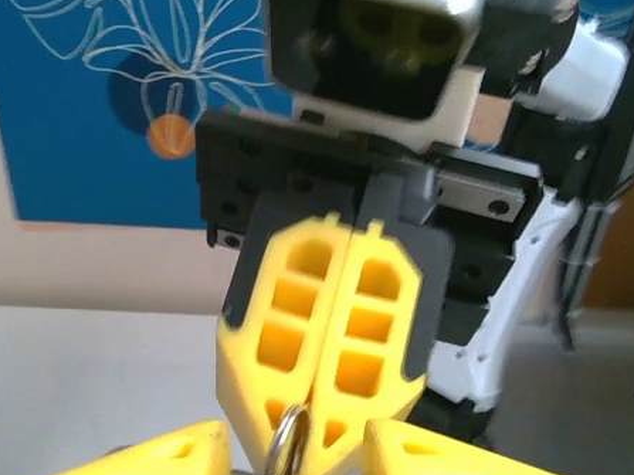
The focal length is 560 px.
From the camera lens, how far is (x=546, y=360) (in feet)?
2.552

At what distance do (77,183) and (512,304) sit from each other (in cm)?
57.1

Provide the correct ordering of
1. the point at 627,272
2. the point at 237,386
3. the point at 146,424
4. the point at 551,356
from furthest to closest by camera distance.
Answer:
the point at 627,272, the point at 551,356, the point at 146,424, the point at 237,386

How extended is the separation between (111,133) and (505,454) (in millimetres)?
613

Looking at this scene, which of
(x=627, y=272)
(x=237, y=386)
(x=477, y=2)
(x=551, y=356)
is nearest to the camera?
(x=477, y=2)

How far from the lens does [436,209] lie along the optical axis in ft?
0.528

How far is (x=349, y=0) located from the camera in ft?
0.342

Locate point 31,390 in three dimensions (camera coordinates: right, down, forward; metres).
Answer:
(-0.346, 0.186, 0.655)

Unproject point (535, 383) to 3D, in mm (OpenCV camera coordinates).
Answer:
(284, 190, 739)

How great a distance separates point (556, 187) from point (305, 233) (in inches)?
14.92

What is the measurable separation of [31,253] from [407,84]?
0.797 m

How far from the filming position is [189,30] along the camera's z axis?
0.651 metres

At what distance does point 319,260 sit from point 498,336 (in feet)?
1.230

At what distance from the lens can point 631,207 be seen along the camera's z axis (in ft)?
3.313

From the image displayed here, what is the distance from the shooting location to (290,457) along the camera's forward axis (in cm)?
12.0

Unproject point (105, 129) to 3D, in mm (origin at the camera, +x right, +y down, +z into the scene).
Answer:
(-273, -139, 706)

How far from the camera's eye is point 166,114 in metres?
0.699

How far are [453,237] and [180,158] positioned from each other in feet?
1.978

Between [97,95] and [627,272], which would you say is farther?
[627,272]

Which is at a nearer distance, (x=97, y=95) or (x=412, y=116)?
(x=412, y=116)

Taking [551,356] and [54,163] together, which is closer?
[54,163]

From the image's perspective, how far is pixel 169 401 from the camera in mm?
660

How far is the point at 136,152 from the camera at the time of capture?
72.1 cm
